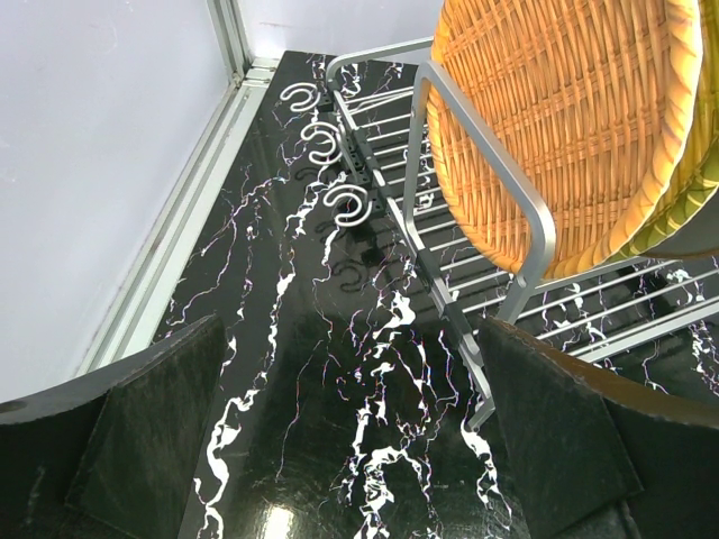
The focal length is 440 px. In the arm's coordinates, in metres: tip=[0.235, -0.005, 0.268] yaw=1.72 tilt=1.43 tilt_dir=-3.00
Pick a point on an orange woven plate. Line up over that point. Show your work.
Orange woven plate: at (582, 84)
Where the gripper would land: (358, 460)
Offset right in the picture ≈ 0.098 m
Offset up in the picture ≈ 0.108 m
Picture right, in the arm's axes = (cos(yaw), sin(yaw)) = (cos(1.72), sin(1.72)) = (-0.149, 0.989)
Picture up, in the arm's axes = (-sin(yaw), cos(yaw)) = (-0.989, -0.149)
Move = offset right * picture right + offset up * picture up = 0.098 * (-0.149, 0.989) + 0.108 * (-0.989, -0.149) = (-0.121, 0.081) m
Goal = tip + move = (0.235, -0.005) + (-0.121, 0.081) = (0.114, 0.076) m
Distance to move = sqrt((-0.121)^2 + 0.081^2) = 0.146 m
Lined up to begin with (within 0.02 m)? 0.146 >= 0.02, so no
